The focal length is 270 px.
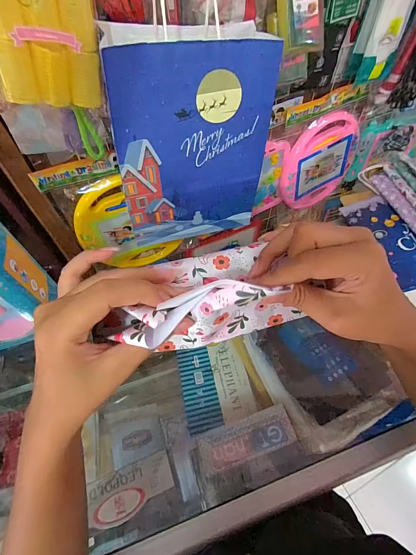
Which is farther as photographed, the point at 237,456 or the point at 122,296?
the point at 237,456

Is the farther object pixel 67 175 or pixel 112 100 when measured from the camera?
pixel 67 175

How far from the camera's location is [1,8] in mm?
296

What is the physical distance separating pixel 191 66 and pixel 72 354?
0.402m

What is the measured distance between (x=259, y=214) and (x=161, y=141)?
1.802 ft

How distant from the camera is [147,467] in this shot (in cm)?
43.3

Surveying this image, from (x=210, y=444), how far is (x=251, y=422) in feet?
0.257

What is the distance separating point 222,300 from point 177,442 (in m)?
0.650

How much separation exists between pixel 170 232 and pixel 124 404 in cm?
54.0

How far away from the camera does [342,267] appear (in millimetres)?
165

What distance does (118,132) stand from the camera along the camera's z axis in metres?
0.379

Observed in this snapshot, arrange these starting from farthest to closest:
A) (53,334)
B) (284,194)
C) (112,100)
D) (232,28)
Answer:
1. (284,194)
2. (232,28)
3. (112,100)
4. (53,334)

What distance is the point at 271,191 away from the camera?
2.674 feet

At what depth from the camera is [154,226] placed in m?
0.537

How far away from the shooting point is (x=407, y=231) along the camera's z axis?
500 mm

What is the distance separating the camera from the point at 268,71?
396 millimetres

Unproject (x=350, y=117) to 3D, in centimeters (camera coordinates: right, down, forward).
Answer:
(39.3, -44.0, 74.5)

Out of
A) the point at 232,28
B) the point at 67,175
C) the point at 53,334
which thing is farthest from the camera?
the point at 67,175

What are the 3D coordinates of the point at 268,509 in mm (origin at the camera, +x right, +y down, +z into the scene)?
(70, 268, 313)

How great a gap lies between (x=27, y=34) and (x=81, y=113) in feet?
0.390

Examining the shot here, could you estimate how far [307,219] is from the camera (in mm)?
992

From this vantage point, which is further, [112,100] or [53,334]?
[112,100]

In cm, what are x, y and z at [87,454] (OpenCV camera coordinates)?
(-30.0, 43.8, 67.1)
